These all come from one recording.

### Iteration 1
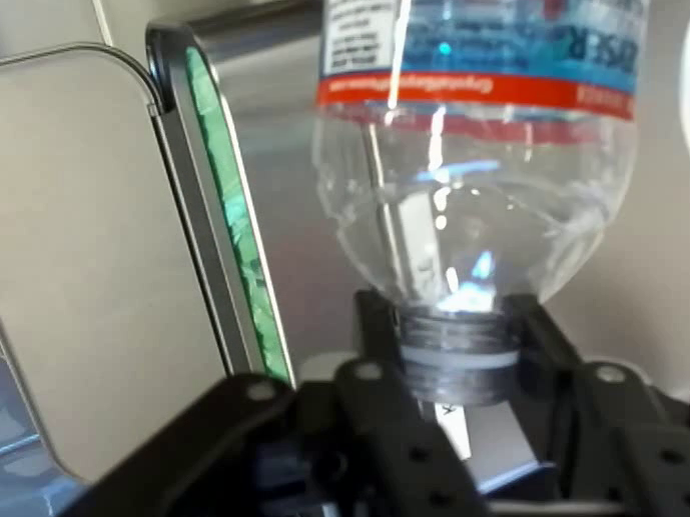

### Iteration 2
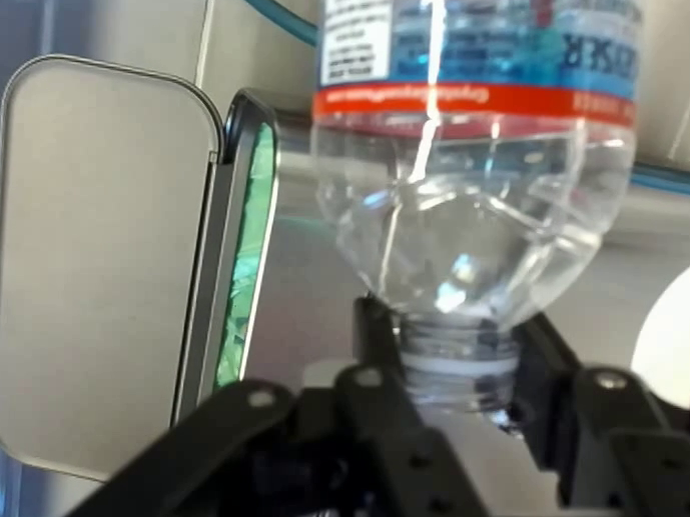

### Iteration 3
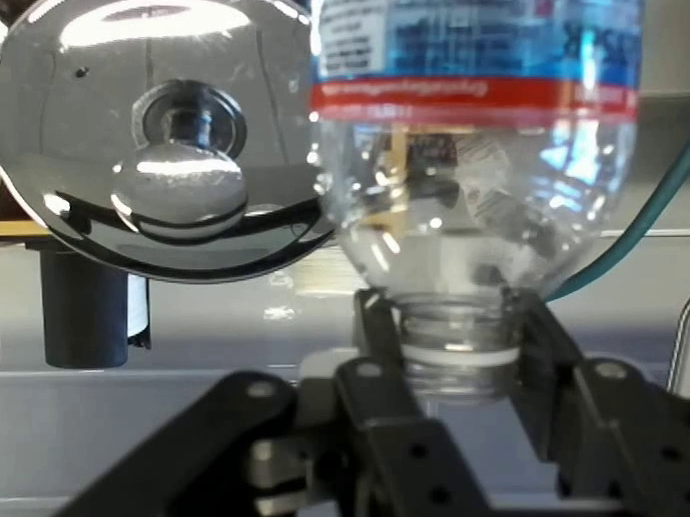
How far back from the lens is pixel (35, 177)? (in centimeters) 24.1 centimeters.
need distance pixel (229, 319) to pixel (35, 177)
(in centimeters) 31.6 centimeters.
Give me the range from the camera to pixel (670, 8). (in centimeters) 53.2 centimeters.
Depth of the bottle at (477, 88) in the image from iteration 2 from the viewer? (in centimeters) 13.8 centimeters.
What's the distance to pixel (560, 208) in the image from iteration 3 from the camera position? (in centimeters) 14.2 centimeters.
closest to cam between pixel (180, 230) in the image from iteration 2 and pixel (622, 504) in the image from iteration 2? Pixel (622, 504) in the image from iteration 2.
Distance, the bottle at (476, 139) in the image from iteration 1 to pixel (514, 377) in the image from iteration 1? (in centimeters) 5.4 centimeters.
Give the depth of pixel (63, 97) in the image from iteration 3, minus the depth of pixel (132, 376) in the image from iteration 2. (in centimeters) -16.5 centimeters.
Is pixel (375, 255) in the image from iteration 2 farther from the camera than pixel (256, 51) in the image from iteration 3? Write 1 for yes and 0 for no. 0
